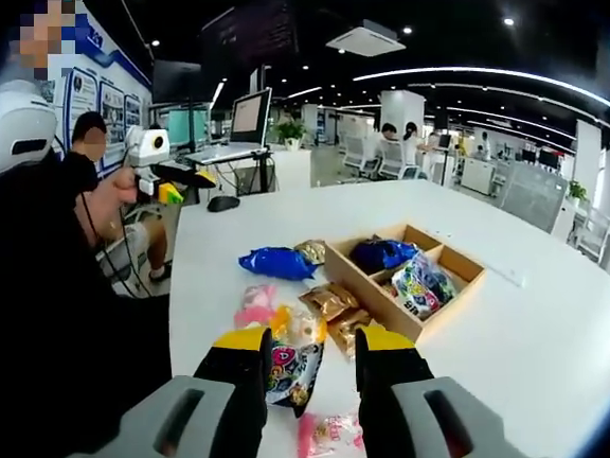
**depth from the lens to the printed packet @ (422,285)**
Roughly 25.5 centimetres.

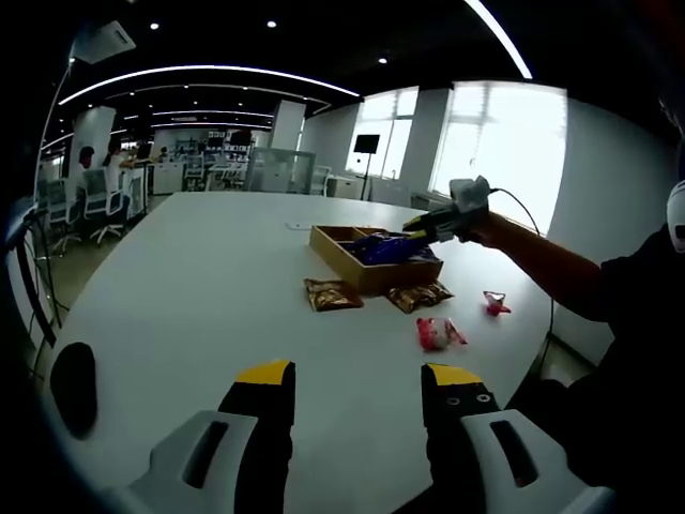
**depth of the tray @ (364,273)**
Roughly 32.9 centimetres.

